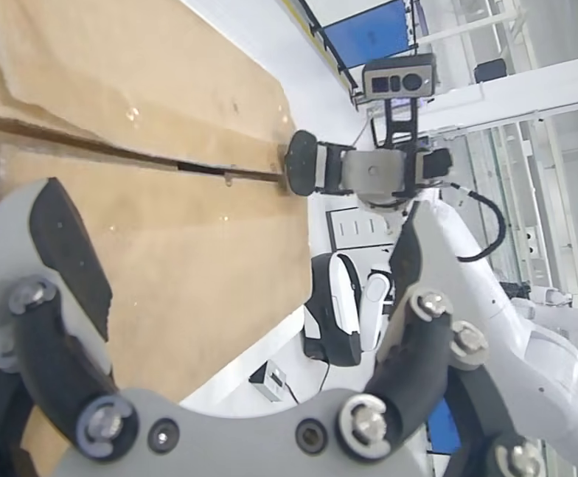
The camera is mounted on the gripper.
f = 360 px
Prompt: Which is further off, the spot at x=335, y=268 or the box at x=127, y=95?
Response: The spot at x=335, y=268 is the more distant one.

Prompt: How far from the camera would you say the spot at x=96, y=379 is?
Response: 71 mm or so.

Prompt: Depth reading at the spot at x=571, y=329?
Response: Estimated at 1872 mm.

Prompt: What's the distance from my viewpoint to the spot at x=347, y=378?
Response: 3303 mm, roughly.

Prompt: please estimate depth for the spot at x=138, y=287
Response: Roughly 159 mm.

Prompt: quick q: the spot at x=37, y=236 farther from cam than the spot at x=284, y=391? Write 1 for yes and 0 for no.
Response: 0

Prompt: How much distance lies between the spot at x=37, y=236 and the box at x=127, y=95, point to point?
Response: I get 101 mm.

